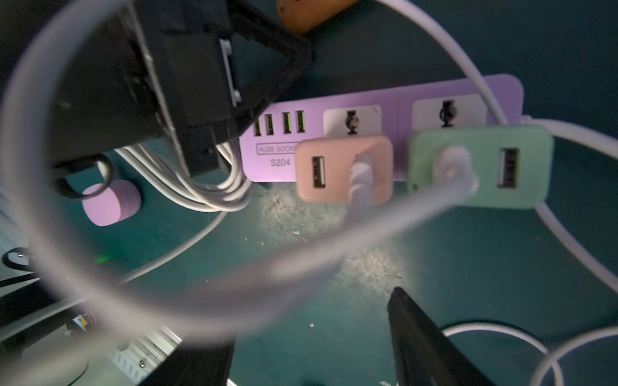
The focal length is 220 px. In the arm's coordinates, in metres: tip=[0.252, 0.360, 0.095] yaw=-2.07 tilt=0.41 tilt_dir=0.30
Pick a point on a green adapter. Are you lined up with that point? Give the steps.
Green adapter: pixel (511, 151)
Where the gripper would land: (342, 229)
Error right in the picture ≈ 0.069 m
Error up in the picture ≈ 0.063 m
Picture right, in the arm's axes = (cos(yaw), sin(yaw)) = (cos(-2.07), sin(-2.07)) = (-0.479, -0.878)
Picture up, in the arm's axes = (-sin(yaw), cos(yaw)) = (0.878, -0.479)
Move = error right × picture right + error up × picture up = 0.069 × (-0.479, -0.878) + 0.063 × (0.878, -0.479) = (0.022, -0.091) m
Target = tip + move = (0.252, 0.360) + (0.022, -0.091) = (0.274, 0.269) m
Length of the move = √(0.022² + (-0.091)²) = 0.094 m
Lined up (within 0.02 m)? 0.094 ≥ 0.02, so no
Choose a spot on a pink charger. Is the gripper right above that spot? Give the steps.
Pink charger: pixel (117, 204)
Where the gripper would land: (342, 229)
Error right in the picture ≈ -0.224 m
Error up in the picture ≈ 0.004 m
Picture right, in the arm's axes = (cos(yaw), sin(yaw)) = (cos(-2.07), sin(-2.07)) = (-0.479, -0.878)
Picture up, in the arm's axes = (-sin(yaw), cos(yaw)) = (0.878, -0.479)
Move = error right × picture right + error up × picture up = -0.224 × (-0.479, -0.878) + 0.004 × (0.878, -0.479) = (0.111, 0.195) m
Target = tip + move = (0.252, 0.360) + (0.111, 0.195) = (0.363, 0.555) m
Length of the move = √(0.111² + 0.195²) = 0.224 m
Lined up (within 0.02 m)? 0.224 ≥ 0.02, so no
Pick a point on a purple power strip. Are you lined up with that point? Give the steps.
Purple power strip: pixel (267, 151)
Where the gripper would land: (342, 229)
Error right in the picture ≈ -0.049 m
Error up in the picture ≈ 0.058 m
Picture right, in the arm's axes = (cos(yaw), sin(yaw)) = (cos(-2.07), sin(-2.07)) = (-0.479, -0.878)
Picture up, in the arm's axes = (-sin(yaw), cos(yaw)) = (0.878, -0.479)
Move = error right × picture right + error up × picture up = -0.049 × (-0.479, -0.878) + 0.058 × (0.878, -0.479) = (0.074, 0.015) m
Target = tip + move = (0.252, 0.360) + (0.074, 0.015) = (0.326, 0.375) m
Length of the move = √(0.074² + 0.015²) = 0.076 m
Lined up (within 0.02 m)? 0.076 ≥ 0.02, so no
